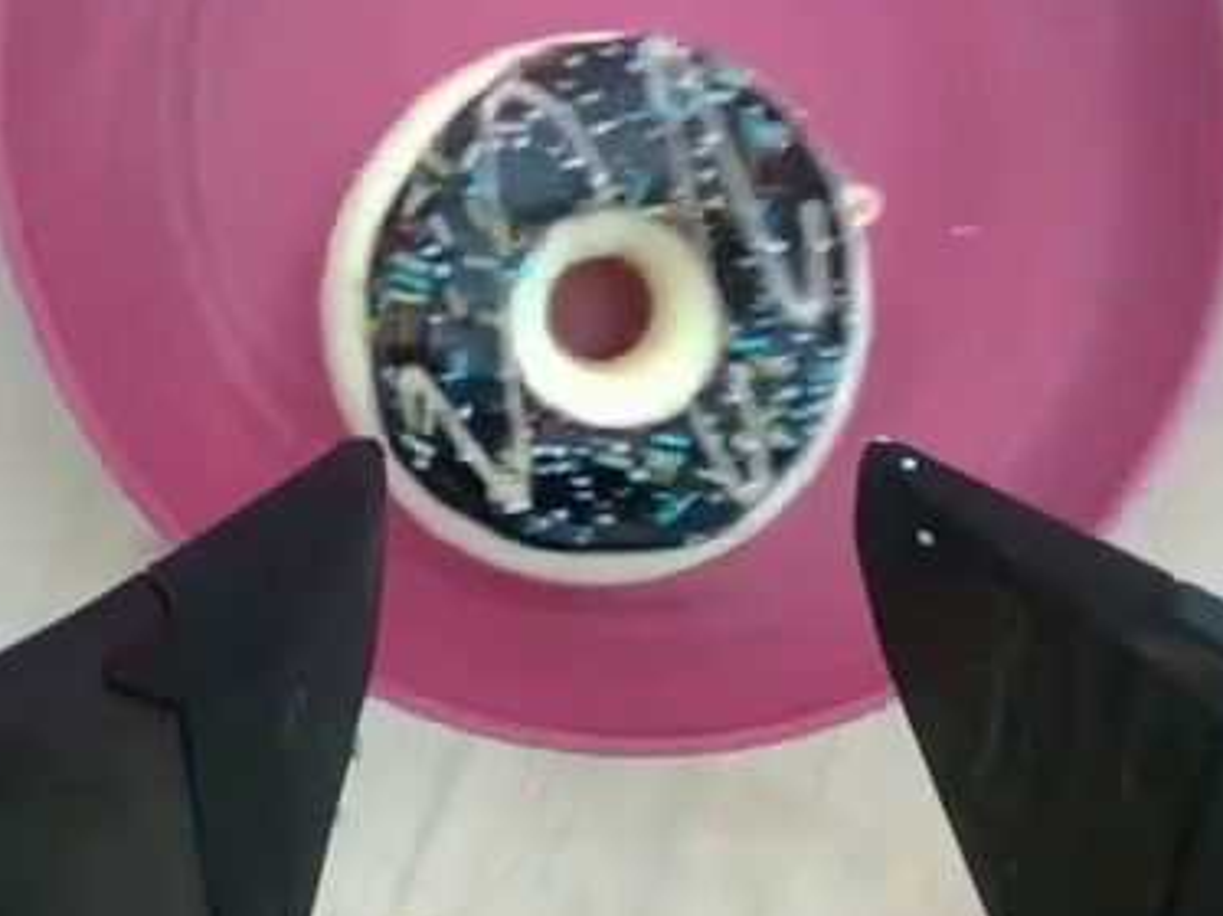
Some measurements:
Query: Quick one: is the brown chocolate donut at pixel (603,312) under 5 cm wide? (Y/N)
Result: N.
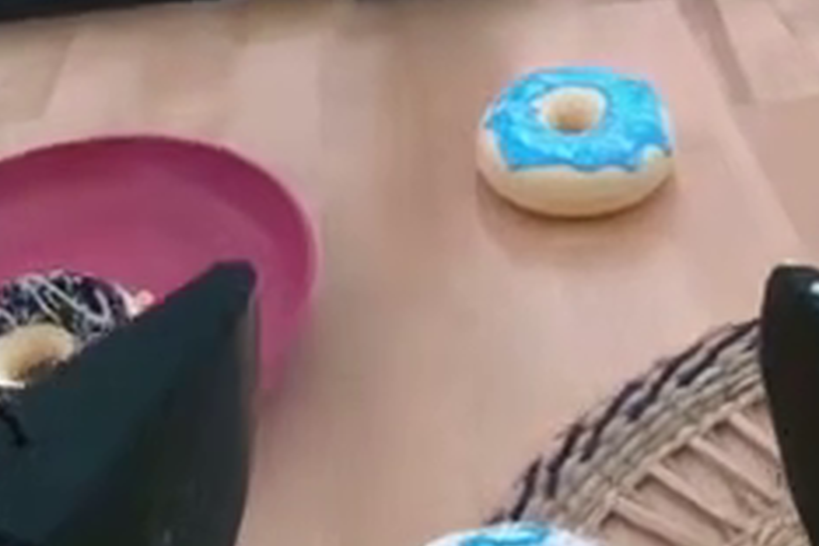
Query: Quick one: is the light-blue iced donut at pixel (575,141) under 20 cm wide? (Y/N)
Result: Y.
